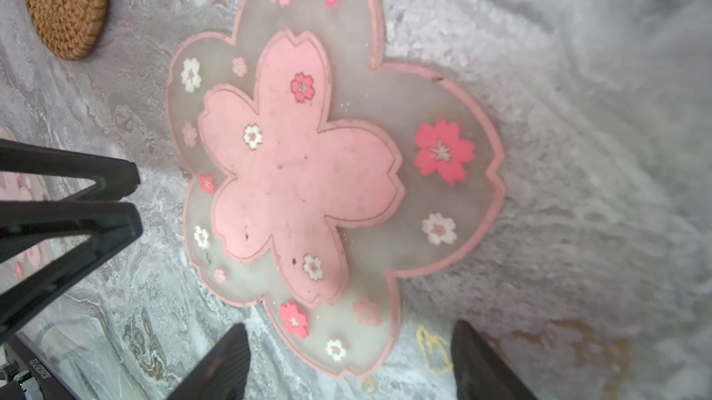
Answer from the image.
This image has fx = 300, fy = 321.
jaw alignment to the black housing at pixel column 58, row 392: Left by 11.5 inches, then down by 9.2 inches.
the black housing at pixel column 58, row 392 forward distance from tips along the tool axis: 4.5 inches.
